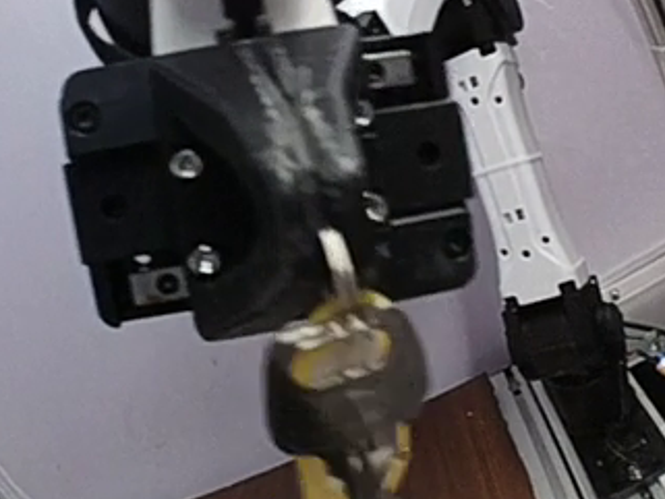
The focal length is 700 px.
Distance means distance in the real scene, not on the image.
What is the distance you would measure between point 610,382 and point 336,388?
0.498 meters

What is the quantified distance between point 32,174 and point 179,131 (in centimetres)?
65.3

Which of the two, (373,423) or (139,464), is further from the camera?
(139,464)

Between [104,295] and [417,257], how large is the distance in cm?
7.9

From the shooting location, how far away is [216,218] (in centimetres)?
14.9

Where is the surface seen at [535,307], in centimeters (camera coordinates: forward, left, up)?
(50.9, -15.2, -4.4)

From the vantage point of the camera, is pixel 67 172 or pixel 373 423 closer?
pixel 373 423

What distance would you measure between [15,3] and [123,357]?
42.6 centimetres

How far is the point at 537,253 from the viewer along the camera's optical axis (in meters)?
0.503

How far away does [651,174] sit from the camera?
718mm

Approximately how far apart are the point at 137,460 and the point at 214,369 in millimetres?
181

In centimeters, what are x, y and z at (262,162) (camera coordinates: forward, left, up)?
(9.6, 1.0, 1.2)

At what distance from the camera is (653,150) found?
2.327 ft

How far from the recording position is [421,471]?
652 mm

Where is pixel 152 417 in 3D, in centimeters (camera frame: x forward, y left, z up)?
(82.7, 22.0, -21.0)

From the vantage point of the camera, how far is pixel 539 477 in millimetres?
564

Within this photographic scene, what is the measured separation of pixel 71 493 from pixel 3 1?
0.646 meters

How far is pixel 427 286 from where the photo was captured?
172 mm

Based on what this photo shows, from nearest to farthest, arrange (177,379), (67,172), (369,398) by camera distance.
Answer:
1. (369,398)
2. (67,172)
3. (177,379)

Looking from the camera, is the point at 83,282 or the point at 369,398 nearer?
the point at 369,398

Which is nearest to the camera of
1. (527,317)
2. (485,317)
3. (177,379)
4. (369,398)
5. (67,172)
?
(369,398)

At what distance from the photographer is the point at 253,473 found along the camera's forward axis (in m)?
0.853

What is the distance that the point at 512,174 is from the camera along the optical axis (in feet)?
1.640
